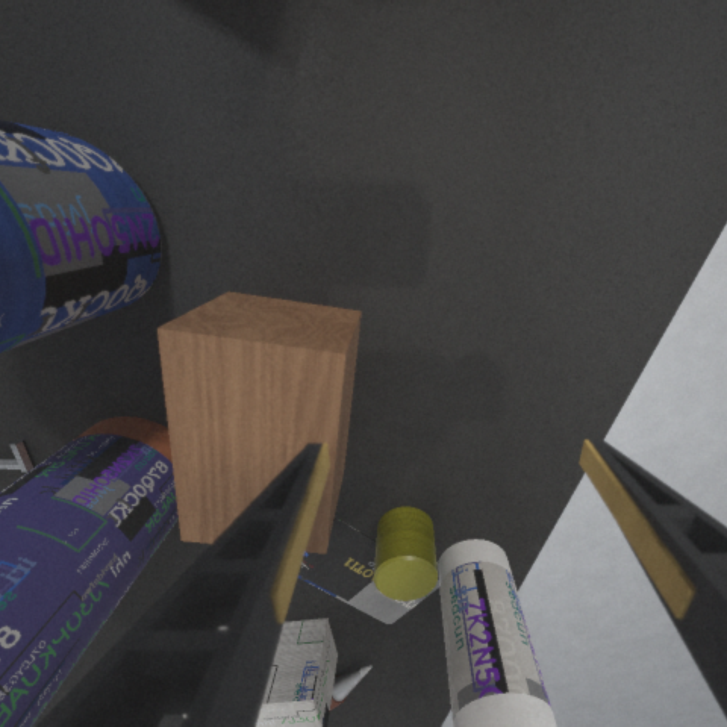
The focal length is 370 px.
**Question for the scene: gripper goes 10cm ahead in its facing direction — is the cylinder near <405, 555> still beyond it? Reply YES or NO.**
NO

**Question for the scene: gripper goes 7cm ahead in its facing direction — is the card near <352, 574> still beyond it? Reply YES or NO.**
YES

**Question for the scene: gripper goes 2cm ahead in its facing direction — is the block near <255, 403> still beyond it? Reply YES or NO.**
YES

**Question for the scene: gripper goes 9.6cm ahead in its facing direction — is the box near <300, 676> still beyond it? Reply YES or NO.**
NO

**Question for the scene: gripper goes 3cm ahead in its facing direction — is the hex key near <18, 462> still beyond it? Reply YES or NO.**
YES

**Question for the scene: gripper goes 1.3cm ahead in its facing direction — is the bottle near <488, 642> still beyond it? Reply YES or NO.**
YES

